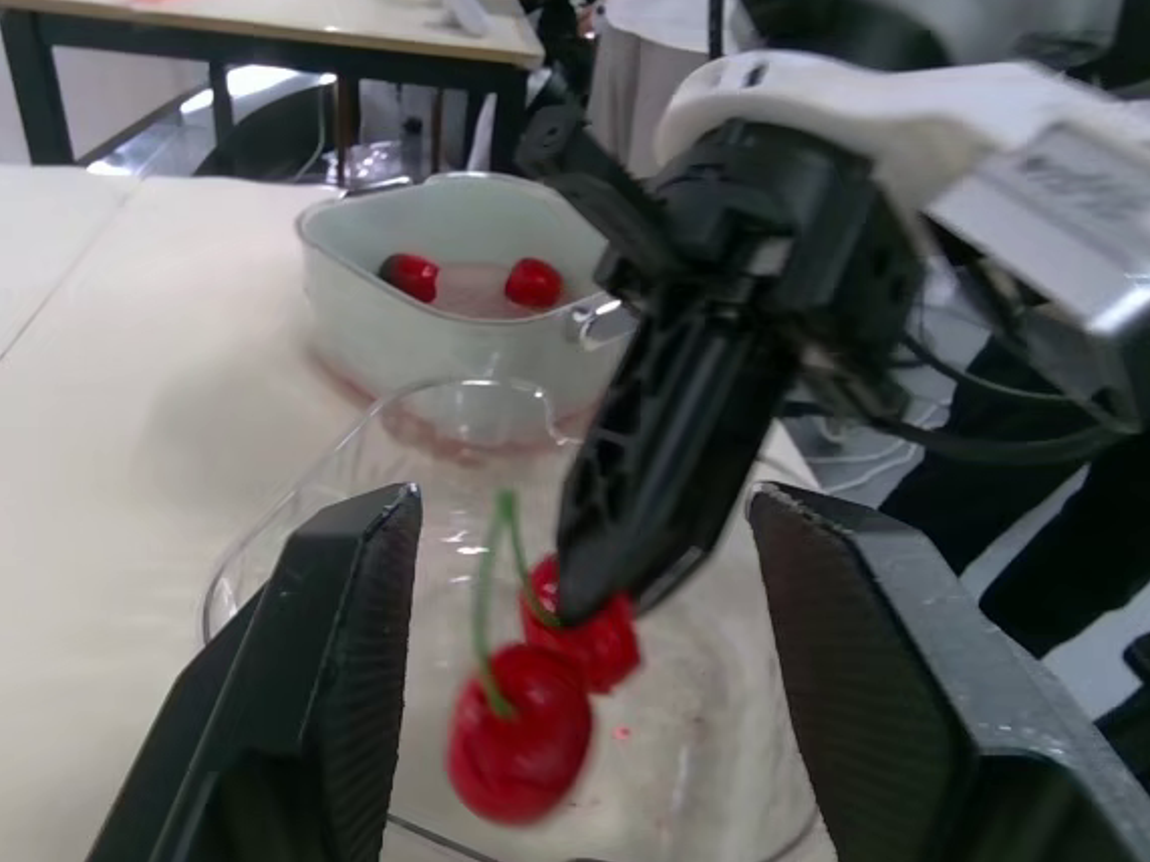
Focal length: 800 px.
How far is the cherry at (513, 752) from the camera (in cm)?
14.7
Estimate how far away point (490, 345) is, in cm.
31.8
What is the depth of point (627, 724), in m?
0.257
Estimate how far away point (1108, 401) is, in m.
0.125
